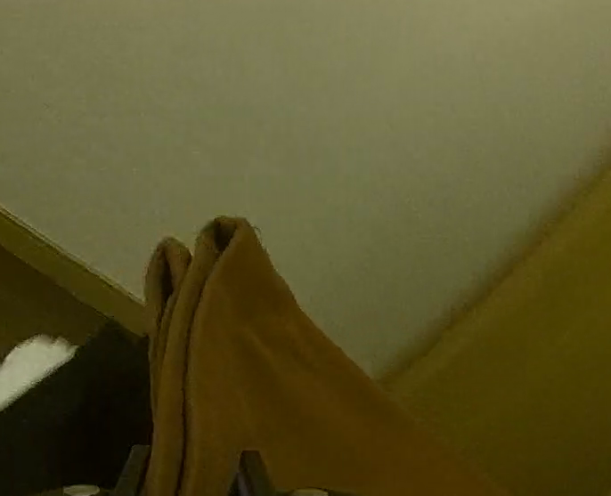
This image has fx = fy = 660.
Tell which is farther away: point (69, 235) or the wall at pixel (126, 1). Point (69, 235) is deeper.
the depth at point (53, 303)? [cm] 130.6 centimetres.
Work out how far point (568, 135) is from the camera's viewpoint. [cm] 116.6 centimetres or so.
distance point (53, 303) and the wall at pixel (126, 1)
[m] Approximately 0.641 metres.
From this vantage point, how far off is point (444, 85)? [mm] It's 1141 millimetres away.
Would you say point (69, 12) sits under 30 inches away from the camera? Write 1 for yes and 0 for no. 0
